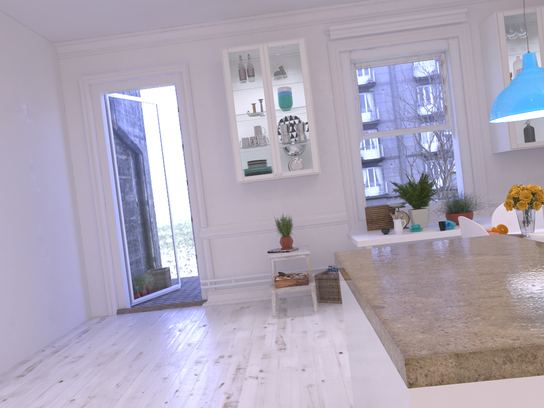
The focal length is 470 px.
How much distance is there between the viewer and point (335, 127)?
4912 millimetres

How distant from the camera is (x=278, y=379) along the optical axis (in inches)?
110

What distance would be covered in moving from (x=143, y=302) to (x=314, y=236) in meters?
2.21

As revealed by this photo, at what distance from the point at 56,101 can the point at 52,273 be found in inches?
69.6

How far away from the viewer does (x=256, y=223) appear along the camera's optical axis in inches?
196

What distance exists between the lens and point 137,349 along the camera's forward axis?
12.2 ft

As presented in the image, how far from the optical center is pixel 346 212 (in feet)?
16.2

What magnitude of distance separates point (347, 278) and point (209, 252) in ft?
12.0

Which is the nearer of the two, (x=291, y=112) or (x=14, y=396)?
(x=14, y=396)

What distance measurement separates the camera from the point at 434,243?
5.83 ft

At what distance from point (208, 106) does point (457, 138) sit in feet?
8.63

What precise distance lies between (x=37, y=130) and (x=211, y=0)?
2.03 meters

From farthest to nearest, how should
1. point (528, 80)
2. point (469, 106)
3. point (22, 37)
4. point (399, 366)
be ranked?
1. point (469, 106)
2. point (22, 37)
3. point (528, 80)
4. point (399, 366)

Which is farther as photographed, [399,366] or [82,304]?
[82,304]

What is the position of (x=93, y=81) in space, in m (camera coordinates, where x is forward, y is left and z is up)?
(4.99, 1.89, 1.30)

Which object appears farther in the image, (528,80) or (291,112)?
(291,112)

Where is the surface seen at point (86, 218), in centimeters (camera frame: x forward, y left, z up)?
(506, 199, -16)

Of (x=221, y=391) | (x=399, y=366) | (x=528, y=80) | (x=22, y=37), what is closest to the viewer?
(x=399, y=366)

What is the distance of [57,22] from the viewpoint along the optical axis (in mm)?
4419

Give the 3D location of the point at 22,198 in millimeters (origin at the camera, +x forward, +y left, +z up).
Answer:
(4037, 2142, 43)

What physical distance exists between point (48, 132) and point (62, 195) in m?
0.64

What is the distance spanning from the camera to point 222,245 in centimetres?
500

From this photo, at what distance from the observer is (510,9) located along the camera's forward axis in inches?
189
